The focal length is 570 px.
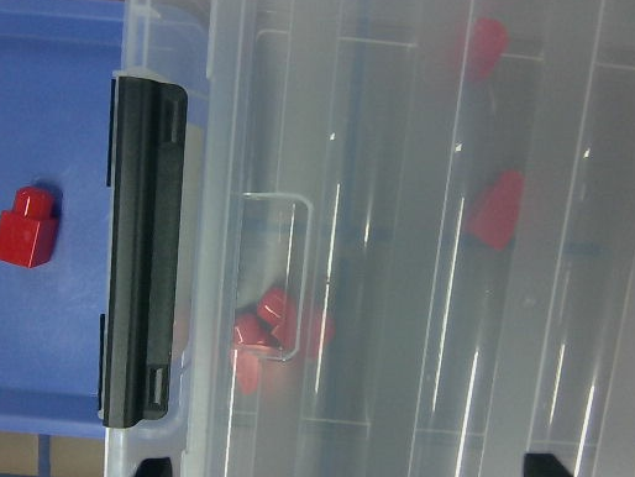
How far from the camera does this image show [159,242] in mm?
293

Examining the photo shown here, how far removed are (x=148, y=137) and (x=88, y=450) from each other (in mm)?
324

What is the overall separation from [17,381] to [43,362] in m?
0.03

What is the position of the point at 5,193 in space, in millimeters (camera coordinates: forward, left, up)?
(448, 247, 36)

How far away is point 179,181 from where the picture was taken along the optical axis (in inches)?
11.50

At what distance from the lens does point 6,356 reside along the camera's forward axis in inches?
18.26

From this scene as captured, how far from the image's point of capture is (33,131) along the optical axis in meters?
0.44

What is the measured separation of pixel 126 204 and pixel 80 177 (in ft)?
0.64

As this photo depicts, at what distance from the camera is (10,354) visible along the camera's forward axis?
46.4cm

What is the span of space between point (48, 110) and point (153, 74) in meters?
0.20

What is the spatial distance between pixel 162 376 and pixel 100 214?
0.20m

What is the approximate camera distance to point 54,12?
413 mm

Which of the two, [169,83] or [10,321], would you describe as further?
[10,321]

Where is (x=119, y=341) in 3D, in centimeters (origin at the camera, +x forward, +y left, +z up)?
(28.8, 10.1, -5.3)

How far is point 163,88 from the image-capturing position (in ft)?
0.93

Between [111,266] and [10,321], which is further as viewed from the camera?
[10,321]

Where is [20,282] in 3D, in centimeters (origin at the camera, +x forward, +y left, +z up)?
(45.7, 24.1, -3.6)

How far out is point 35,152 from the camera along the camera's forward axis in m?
0.45

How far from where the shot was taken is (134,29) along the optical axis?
0.28 m

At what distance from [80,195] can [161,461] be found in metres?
0.36
